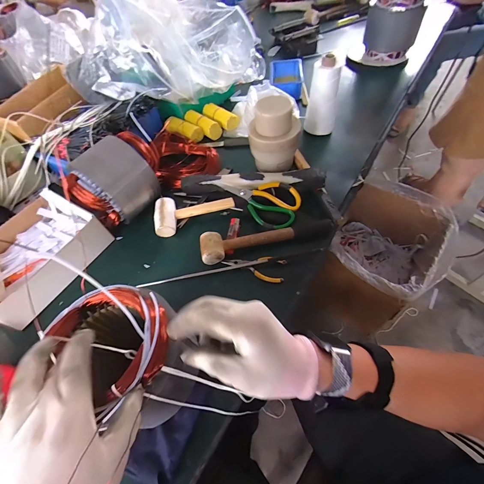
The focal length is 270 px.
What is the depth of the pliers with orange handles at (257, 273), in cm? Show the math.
Edge pixels: (226, 267), (283, 278)
Actual span ~ 10.9 cm
Apparent span = sqrt((283 - 226)**2 + (278 - 267)**2) = 58 px
Depth = focal length * actual span / apparent span = 270 * 10.9 / 58 = 50.7 cm
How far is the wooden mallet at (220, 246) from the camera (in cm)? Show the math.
Edge pixels: (200, 257), (291, 227)
Actual span ~ 18.5 cm
Apparent span = sqrt((291 - 200)**2 + (257 - 227)**2) = 96 px
Depth = focal length * actual span / apparent span = 270 * 18.5 / 96 = 52.0 cm
